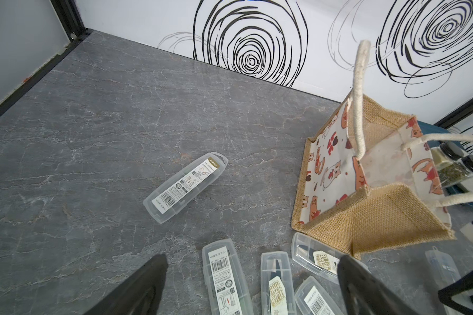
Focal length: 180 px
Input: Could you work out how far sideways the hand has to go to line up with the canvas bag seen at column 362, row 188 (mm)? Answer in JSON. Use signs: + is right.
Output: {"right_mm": 118}
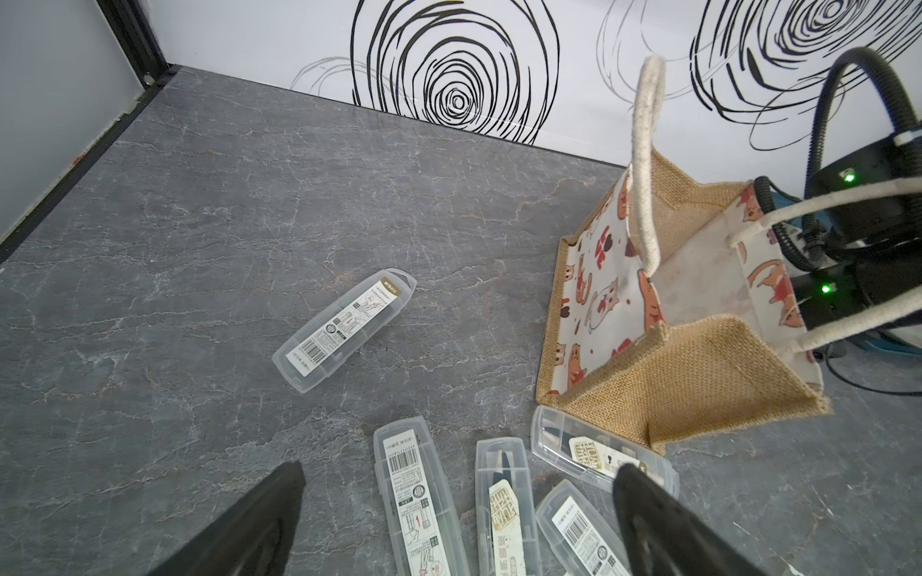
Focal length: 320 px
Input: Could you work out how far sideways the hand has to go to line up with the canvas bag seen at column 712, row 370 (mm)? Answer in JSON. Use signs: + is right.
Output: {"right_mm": 188}
